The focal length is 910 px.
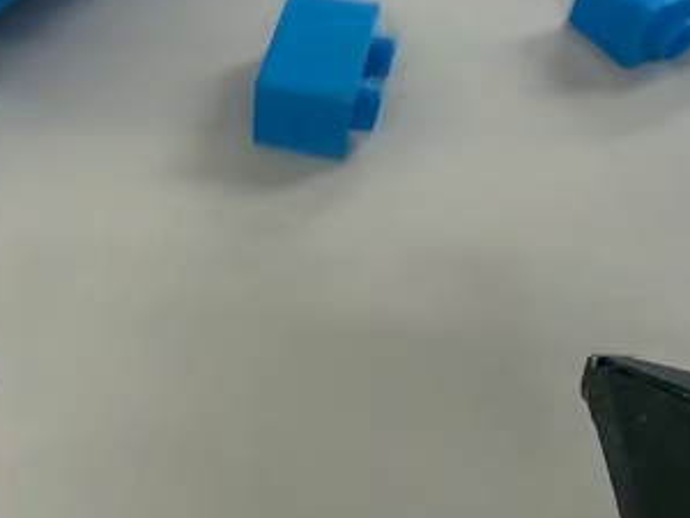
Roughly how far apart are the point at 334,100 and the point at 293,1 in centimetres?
3.0

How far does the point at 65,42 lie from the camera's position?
0.639ft

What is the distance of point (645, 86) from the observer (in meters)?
0.19

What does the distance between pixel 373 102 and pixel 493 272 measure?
4.1 centimetres

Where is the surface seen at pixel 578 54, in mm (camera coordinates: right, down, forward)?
(47, -42, 198)

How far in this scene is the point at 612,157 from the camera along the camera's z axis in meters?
0.18

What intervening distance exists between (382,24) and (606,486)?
0.395ft

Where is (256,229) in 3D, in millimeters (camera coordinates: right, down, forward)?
(-16, -5, 163)

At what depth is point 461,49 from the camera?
198 mm

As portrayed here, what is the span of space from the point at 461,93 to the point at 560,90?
0.064ft

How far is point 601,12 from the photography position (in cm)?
20.1

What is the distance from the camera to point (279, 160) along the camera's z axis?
0.17 m

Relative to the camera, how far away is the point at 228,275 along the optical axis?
0.16m

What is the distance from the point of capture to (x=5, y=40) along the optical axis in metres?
0.19

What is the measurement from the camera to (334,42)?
180mm

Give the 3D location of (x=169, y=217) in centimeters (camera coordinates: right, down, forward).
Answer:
(-3.2, -0.8, 16.4)
